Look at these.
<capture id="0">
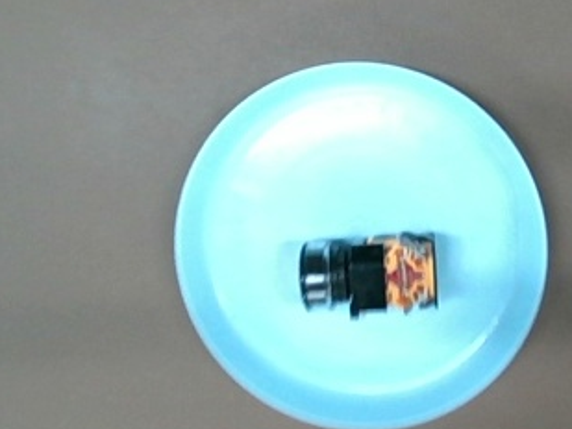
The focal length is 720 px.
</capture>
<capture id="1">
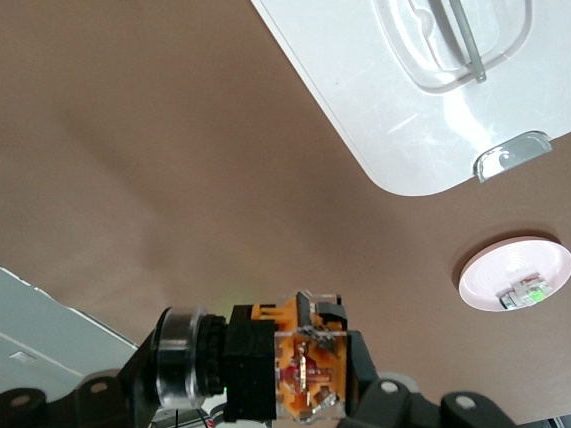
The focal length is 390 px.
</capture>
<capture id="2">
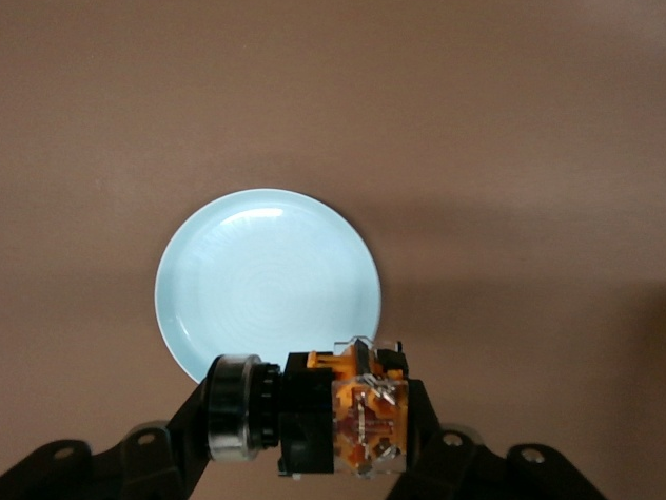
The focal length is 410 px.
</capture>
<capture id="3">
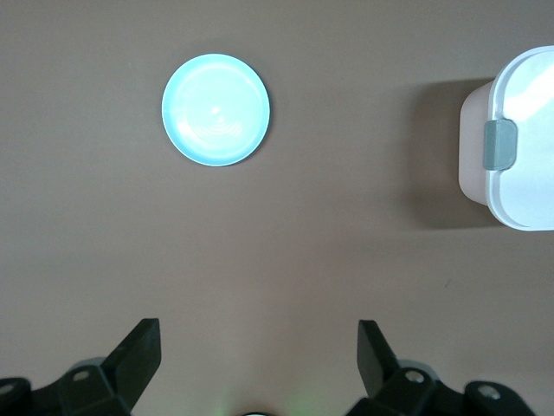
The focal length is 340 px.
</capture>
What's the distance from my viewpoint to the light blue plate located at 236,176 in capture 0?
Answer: Its depth is about 37.2 cm.
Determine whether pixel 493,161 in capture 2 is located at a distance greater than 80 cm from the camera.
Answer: no
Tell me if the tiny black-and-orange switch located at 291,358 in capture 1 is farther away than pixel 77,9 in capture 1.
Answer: no
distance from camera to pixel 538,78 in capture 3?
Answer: Approximately 42.2 cm.
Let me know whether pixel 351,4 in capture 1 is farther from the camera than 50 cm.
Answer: no
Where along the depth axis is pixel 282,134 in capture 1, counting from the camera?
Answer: Its depth is about 51.2 cm.
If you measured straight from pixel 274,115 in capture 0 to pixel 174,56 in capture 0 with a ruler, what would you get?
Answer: Around 6.2 cm.
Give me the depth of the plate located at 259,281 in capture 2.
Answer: Roughly 34.8 cm from the viewpoint.
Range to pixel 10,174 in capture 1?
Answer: 55.6 cm from the camera.
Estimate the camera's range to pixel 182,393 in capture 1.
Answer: The camera is 12.6 cm from pixel 182,393 in capture 1.
